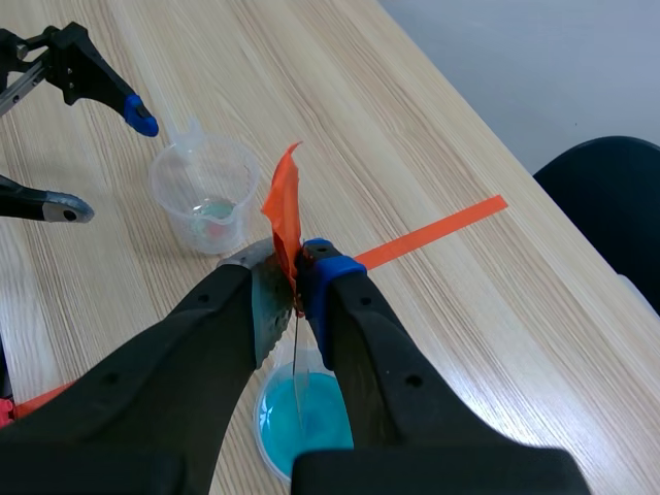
Could you check if the spot at 108,206 is closer to the camera than 290 mm? Yes or no? Answer: no
From the spot at 552,220, how far is the spot at 47,430 in mm? Answer: 544 mm
Where along the depth axis is the spot at 547,95, counting from the camera in mm? Answer: 965 mm
Nearer to camera: the spot at 47,430, or the spot at 303,161? Answer: the spot at 47,430
camera to the spot at 149,44 distance pls
Give it in mm. Answer: 539 mm
Depth to the spot at 552,220, please. Give it in mm. Answer: 499 mm
